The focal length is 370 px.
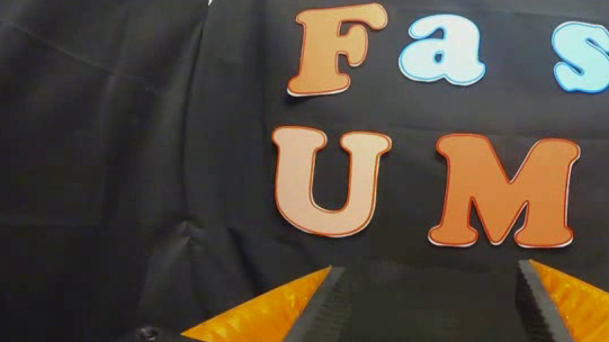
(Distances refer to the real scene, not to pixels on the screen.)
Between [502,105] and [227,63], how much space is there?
814 millimetres

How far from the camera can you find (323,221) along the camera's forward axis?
36.04 inches

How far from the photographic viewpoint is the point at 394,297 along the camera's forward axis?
838mm

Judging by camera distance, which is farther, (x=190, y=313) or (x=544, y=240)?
(x=190, y=313)

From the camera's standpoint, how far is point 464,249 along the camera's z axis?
0.778m

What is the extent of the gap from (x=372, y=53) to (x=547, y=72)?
18.88 inches

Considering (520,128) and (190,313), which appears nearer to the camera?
(520,128)

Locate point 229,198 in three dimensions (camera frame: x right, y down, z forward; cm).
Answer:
(-22.1, 9.4, 103.1)

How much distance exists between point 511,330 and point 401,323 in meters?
0.276

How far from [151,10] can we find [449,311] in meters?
1.160

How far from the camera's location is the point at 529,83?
0.736 metres

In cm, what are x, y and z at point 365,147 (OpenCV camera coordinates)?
(15.1, -6.5, 88.7)

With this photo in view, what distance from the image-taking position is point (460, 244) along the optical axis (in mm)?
777

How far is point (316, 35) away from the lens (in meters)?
0.995

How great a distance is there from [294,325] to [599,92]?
95.0cm

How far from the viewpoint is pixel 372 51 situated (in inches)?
36.05

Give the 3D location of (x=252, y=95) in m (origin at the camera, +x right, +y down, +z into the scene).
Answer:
(-0.160, -0.244, 1.044)

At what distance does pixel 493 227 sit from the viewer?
2.437ft

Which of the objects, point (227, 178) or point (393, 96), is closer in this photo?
point (393, 96)

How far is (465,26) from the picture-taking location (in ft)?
2.693

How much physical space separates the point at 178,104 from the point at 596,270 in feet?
3.956
